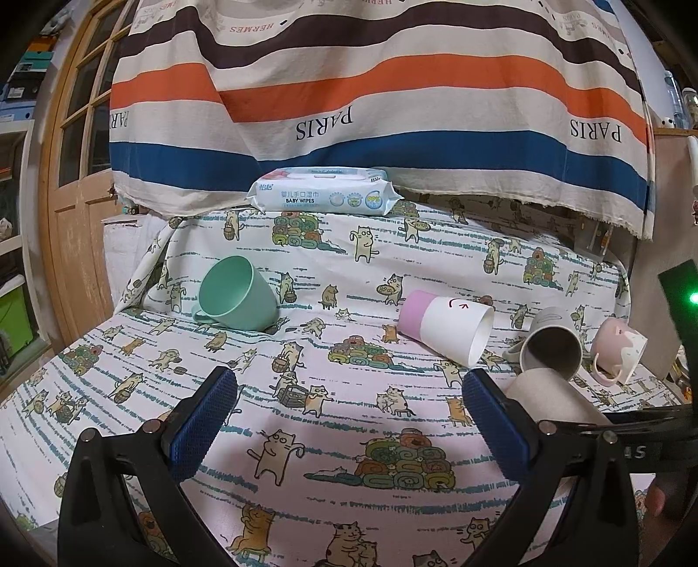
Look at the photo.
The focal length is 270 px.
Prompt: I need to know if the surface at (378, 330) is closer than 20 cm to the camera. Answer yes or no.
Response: No.

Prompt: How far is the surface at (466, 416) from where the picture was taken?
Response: Relative to the camera, the surface at (466, 416) sits at a depth of 22.0 cm.

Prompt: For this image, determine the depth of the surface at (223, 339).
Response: The surface at (223, 339) sits 31.4 cm from the camera.

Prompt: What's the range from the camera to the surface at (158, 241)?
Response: The surface at (158, 241) is at a depth of 33.8 cm.

